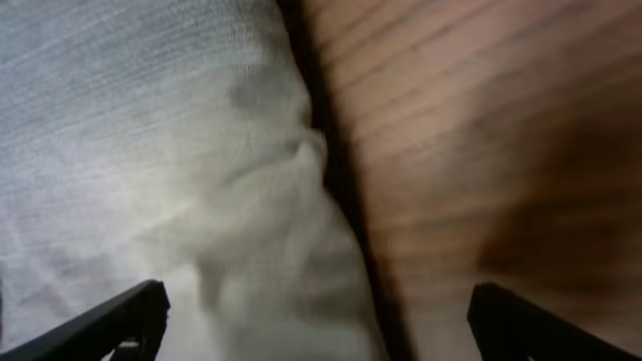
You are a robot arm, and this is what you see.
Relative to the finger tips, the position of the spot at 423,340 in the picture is lower.
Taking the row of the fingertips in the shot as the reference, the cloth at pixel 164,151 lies above it.
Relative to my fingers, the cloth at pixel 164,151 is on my left.
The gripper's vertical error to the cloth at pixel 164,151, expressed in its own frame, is 0.032 m up.
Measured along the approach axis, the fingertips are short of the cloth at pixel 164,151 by 0.038 m.
